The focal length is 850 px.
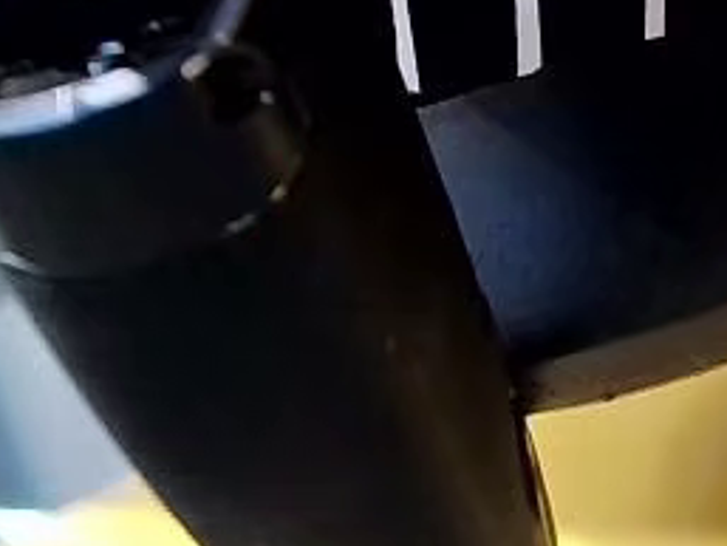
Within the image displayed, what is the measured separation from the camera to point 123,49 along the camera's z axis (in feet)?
0.21

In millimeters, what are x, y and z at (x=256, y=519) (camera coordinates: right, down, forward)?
(-9, 20, 73)

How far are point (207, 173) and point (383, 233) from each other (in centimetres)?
1.4

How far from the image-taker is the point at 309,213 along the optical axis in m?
0.06

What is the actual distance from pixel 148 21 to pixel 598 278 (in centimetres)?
4.6

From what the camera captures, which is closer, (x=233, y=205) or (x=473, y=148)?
(x=233, y=205)

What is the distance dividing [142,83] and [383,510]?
3.9cm

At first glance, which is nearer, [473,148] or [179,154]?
[179,154]

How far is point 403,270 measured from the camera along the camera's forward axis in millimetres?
69

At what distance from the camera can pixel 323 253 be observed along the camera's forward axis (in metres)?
0.07

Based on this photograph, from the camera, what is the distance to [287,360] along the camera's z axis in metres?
0.07

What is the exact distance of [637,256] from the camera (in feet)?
0.27

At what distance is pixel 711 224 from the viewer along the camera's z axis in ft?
0.27

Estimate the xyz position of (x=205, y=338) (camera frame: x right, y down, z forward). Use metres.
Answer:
(-0.011, 0.005, 0.066)

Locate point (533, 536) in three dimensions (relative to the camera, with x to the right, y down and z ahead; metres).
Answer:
(0.016, 0.025, 0.080)

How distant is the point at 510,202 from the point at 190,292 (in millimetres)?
37

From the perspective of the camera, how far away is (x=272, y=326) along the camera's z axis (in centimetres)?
6.6

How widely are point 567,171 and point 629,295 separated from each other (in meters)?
0.01

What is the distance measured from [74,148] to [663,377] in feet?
0.19

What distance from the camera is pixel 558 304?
0.08 metres
